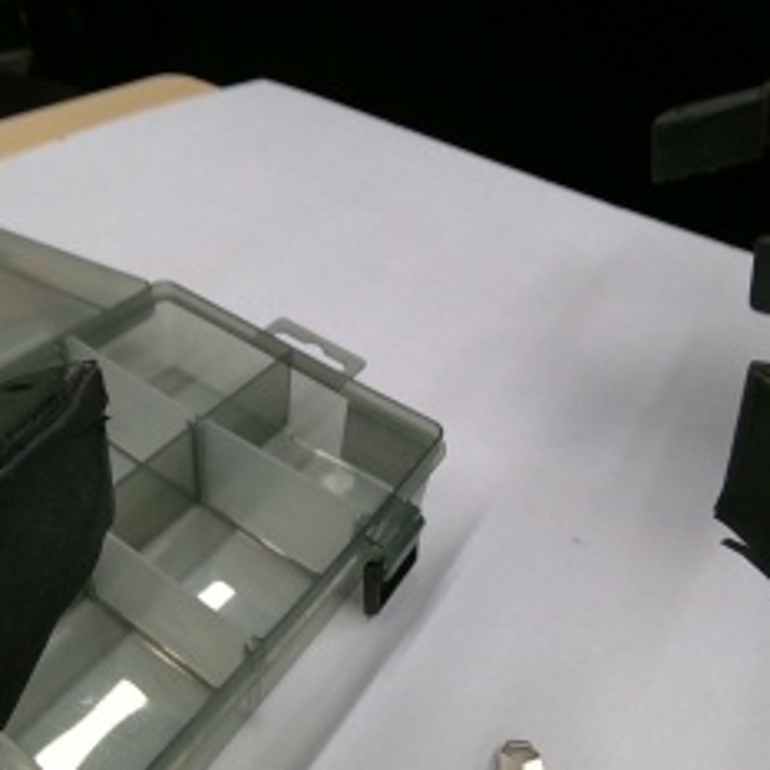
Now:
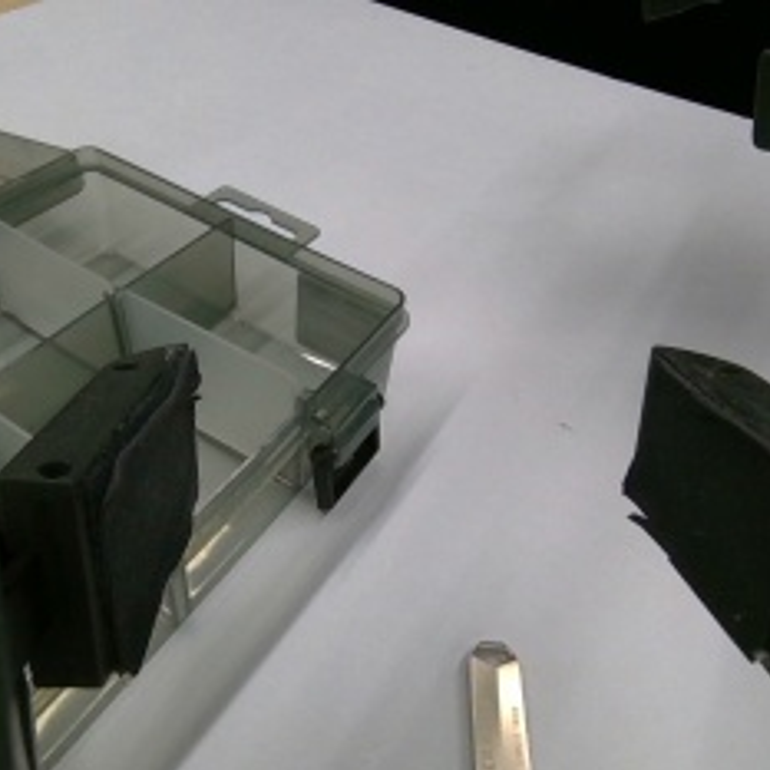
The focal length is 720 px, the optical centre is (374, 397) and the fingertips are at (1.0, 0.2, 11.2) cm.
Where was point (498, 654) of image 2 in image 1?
[523, 751]
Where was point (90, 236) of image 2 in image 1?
[157, 352]
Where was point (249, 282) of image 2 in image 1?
[301, 405]
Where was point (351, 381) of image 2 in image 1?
[401, 506]
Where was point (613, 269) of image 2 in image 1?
[615, 392]
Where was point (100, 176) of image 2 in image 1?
[172, 305]
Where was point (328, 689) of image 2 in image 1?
out of view
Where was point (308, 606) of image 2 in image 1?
[357, 704]
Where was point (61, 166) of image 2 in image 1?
[141, 298]
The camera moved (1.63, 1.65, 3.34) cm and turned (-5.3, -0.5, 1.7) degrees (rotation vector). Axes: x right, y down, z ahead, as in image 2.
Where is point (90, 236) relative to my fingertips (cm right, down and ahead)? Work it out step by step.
Match in image 1: (157, 352)
Lens distortion: small
Without the rotation = (157, 352) rotated by (5.3, 0.5, -1.7) degrees = (160, 291)
Shift in x = 160 − 90 = 70 px
Pixels from centre = 160 − 374 = -214 px
Depth = (focal length × move right − pixels from centre × move ahead) ÷ shift = (720 × 1.63 − (-214) × 3.34) ÷ 70 = (1173.6 − (-714.76)) ÷ 70 = 1888.36 ÷ 70 = 27.0 cm
Right of the camera = (x − centre x) × depth ÷ focal length = (90 − 374) × 27.0 ÷ 720 = -10.7 cm
Down from the camera = (y − centre y) × depth ÷ focal length = (236 − 397) × 27.0 ÷ 720 = -6.0 cm
From the fingertips = (right, down, depth) − fingertips = (-10.7, -6.0, 27.0) − (1.0, 0.2, 11.2) = (-11.7, -6.2, 15.8) cm
Would the fingertips close on that exact spot? no
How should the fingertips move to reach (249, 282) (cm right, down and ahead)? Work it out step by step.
Match in image 1: (301, 405)
Lens distortion: small
Without the rotation = (301, 405) rotated by (5.3, 0.5, -1.7) degrees = (306, 340)
Shift in y = 340 − 282 = 58 px
Pixels from centre = 340 − 397 = -57 px
Depth = (focal length × move down − pixels from centre × move ahead) ÷ shift = (720 × 1.65 − (-57) × 3.34) ÷ 58 = (1188 − (-190.38)) ÷ 58 = 1378.38 ÷ 58 = 23.8 cm
Right of the camera = (x − centre x) × depth ÷ focal length = (249 − 374) × 23.8 ÷ 720 = -4.1 cm
Down from the camera = (y − centre y) × depth ÷ focal length = (282 − 397) × 23.8 ÷ 720 = -3.8 cm
From the fingertips = (right, down, depth) − fingertips = (-4.1, -3.8, 23.8) − (1.0, 0.2, 11.2) = (-5.1, -4.0, 12.6) cm
Would the fingertips close on that exact spot? no
